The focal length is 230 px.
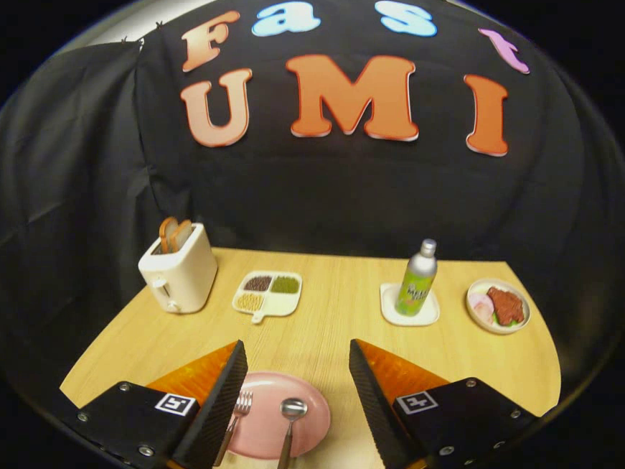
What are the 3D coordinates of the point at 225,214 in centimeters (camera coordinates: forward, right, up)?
(80.1, -31.0, 8.6)

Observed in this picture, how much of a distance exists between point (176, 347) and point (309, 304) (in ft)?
1.021

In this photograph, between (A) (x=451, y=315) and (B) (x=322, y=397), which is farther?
(A) (x=451, y=315)

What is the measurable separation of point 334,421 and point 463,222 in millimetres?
689

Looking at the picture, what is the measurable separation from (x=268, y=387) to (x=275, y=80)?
0.804m

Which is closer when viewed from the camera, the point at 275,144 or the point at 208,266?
the point at 208,266

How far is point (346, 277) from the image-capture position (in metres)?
0.583

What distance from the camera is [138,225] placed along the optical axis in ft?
2.399

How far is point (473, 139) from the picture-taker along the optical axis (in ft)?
1.613

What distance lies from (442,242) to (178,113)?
101.2 centimetres

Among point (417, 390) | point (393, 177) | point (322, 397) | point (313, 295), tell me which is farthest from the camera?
point (393, 177)

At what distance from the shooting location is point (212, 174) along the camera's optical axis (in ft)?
2.375

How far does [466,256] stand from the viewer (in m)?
0.689

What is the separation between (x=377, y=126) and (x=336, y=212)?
31.5 cm

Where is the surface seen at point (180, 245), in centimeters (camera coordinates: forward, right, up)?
(44.1, -27.8, -2.5)

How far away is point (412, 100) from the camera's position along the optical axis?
0.478 m

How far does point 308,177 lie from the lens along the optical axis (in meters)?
0.663

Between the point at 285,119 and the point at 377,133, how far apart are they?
0.251 metres

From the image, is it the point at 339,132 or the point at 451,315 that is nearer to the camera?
the point at 451,315

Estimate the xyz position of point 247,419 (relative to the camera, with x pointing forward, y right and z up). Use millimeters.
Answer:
(237, -93, -318)

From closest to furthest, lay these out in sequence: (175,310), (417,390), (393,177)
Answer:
(417,390)
(175,310)
(393,177)

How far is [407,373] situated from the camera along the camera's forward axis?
3.62 inches

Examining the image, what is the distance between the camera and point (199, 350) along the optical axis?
36.8cm
